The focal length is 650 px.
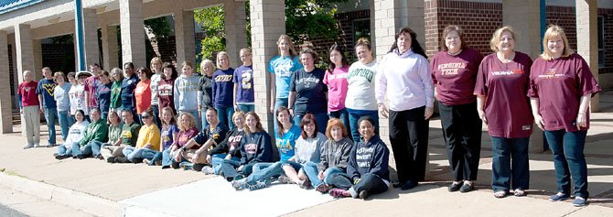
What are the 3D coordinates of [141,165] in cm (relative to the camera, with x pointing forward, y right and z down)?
(1116, -284, 97)

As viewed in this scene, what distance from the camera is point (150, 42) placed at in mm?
24891

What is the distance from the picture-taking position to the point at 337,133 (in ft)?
25.2

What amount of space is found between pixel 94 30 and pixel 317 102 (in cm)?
842

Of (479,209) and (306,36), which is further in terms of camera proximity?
(306,36)

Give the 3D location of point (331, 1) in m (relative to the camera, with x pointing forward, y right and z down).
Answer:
(16.73, 0.65, -2.76)

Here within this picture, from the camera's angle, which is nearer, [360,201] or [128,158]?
[360,201]

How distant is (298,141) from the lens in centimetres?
823

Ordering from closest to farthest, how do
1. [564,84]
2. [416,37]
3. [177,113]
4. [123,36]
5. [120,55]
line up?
1. [564,84]
2. [416,37]
3. [177,113]
4. [123,36]
5. [120,55]

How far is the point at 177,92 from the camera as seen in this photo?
1105cm

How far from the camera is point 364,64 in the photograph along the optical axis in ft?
26.3

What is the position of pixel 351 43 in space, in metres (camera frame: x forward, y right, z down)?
(18.81, 1.31, -1.88)

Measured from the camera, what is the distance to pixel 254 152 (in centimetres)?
887

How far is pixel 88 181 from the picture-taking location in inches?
397

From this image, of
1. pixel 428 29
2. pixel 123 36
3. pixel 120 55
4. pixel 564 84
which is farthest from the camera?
pixel 120 55

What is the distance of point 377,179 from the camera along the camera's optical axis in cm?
721

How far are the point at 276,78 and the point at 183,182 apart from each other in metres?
2.00

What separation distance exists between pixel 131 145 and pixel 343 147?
215 inches

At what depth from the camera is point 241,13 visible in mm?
16281

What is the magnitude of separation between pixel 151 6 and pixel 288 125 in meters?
11.1

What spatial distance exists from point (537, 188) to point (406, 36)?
2182mm

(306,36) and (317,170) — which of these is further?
(306,36)

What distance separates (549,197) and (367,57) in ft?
8.85
